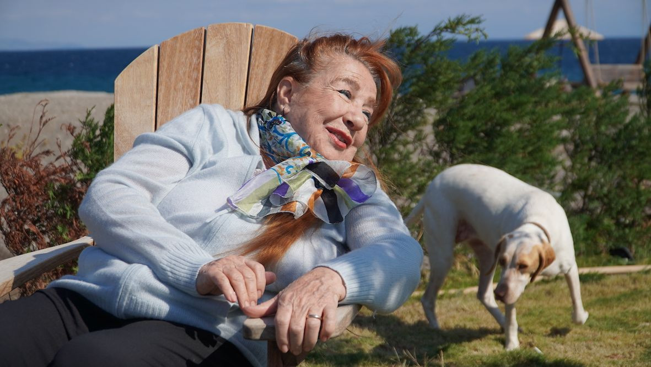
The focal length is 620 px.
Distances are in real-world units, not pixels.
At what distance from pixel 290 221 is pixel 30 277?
998mm

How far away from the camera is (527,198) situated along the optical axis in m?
3.88

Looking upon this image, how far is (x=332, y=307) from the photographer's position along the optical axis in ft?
5.22

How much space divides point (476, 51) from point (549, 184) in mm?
1399

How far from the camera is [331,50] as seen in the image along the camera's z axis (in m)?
2.44

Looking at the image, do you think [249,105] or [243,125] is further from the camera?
[249,105]

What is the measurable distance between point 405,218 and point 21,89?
122 ft

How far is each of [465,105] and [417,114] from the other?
0.44 metres

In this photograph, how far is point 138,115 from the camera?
3182 mm

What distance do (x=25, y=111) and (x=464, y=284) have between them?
20.5 feet

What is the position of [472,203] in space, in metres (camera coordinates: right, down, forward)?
(0.96, 0.13, 4.01)

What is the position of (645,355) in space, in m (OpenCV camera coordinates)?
(1.82, 0.98, 3.52)

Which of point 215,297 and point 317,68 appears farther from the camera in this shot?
point 317,68

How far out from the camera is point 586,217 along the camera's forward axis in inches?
227

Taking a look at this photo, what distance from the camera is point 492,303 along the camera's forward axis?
13.3ft

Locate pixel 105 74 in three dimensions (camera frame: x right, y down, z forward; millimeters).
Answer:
(-17392, -8609, 48625)

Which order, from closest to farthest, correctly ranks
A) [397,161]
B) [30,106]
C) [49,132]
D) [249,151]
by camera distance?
[249,151]
[397,161]
[49,132]
[30,106]

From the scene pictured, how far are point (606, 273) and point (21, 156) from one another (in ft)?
15.0

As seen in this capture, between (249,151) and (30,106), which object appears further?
(30,106)

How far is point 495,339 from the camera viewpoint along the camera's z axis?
395cm

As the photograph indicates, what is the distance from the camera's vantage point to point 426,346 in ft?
12.7

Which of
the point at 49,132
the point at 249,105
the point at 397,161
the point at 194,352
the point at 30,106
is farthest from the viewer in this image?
the point at 30,106

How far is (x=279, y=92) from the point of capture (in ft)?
8.07
